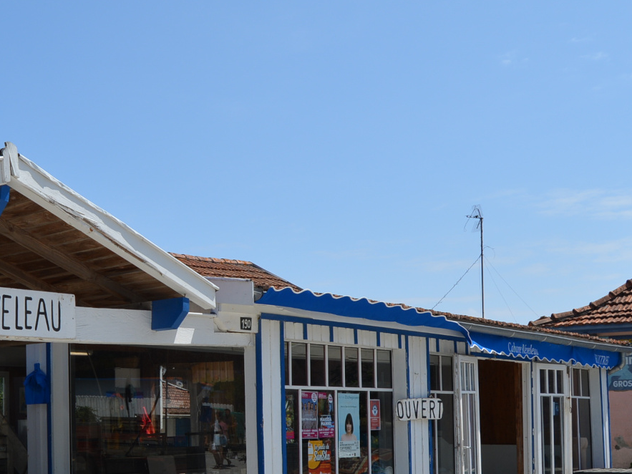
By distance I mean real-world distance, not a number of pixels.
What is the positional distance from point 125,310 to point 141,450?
3.40 metres

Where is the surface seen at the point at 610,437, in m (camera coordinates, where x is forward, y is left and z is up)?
(17.22, -5.04, -3.44)

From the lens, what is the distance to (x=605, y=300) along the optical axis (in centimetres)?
2252

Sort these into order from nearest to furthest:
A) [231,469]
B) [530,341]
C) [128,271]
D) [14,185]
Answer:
1. [14,185]
2. [128,271]
3. [231,469]
4. [530,341]

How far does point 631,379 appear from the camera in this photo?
833 inches

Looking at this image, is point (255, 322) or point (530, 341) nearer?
point (255, 322)

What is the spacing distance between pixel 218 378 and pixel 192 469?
47.2 inches

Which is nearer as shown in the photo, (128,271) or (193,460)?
(128,271)

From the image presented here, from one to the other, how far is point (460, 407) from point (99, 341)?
19.5 ft

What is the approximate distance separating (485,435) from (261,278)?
20.9ft

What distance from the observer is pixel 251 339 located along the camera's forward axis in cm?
972

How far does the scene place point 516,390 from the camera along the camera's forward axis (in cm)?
1478

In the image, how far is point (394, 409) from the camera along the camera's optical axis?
1164 centimetres

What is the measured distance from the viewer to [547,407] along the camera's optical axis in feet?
49.9

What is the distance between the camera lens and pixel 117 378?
1130cm

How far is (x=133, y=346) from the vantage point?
1118 cm

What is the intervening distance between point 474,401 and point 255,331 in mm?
4608

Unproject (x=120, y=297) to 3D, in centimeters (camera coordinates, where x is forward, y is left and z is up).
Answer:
(884, 173, -54)

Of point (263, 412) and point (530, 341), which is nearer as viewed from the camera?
point (263, 412)

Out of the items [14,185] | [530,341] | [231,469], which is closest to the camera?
[14,185]

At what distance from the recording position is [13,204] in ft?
24.7

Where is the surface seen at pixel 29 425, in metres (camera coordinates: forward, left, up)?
(11.46, 3.30, -2.17)

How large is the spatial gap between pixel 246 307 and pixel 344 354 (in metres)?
1.81
